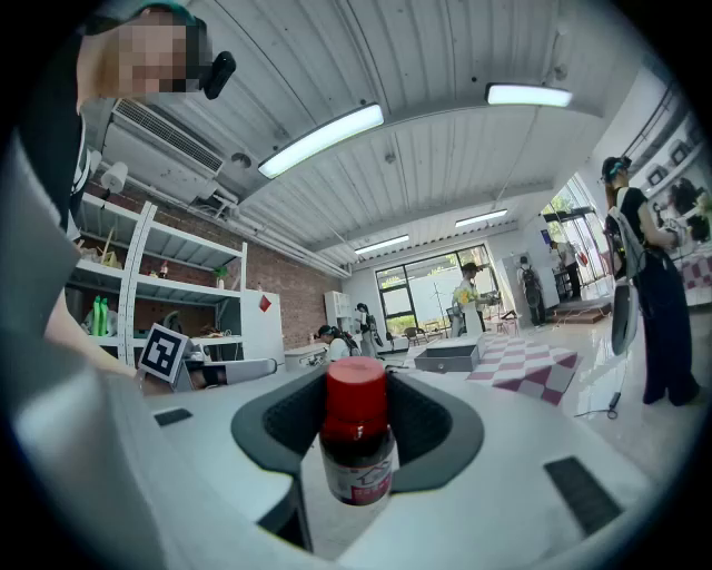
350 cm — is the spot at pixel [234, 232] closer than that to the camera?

yep

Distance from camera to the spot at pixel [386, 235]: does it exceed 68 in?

yep

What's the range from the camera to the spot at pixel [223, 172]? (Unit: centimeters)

154.2 cm

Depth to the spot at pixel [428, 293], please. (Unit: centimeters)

482.7 cm

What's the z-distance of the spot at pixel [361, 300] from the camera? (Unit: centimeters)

533.3 cm

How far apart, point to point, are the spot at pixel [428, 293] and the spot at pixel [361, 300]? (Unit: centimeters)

211.0 cm

